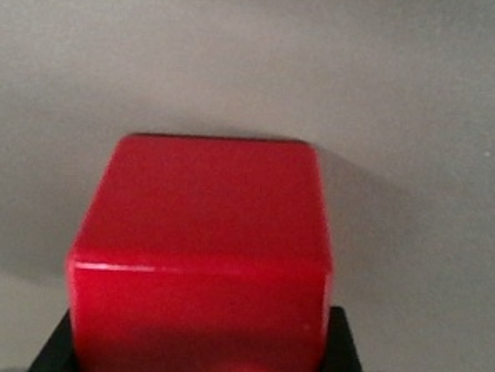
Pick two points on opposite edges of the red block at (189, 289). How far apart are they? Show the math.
Physical size ≈ 4.9 cm
Edge pixels: (71, 284), (327, 295)
Size in the image = sqrt((327 - 71)^2 + (295 - 284)^2) = 256 px
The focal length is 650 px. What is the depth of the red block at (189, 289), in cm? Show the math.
Distance = focal length * physical size / size in the image = 650 * 4.9 / 256 = 12.4 cm
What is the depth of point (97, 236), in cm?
12.8
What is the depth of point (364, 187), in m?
0.168
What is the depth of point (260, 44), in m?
0.153
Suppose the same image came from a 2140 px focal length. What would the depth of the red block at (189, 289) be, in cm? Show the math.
Distance = focal length * physical size / size in the image = 2140 * 4.9 / 256 = 41.0 cm
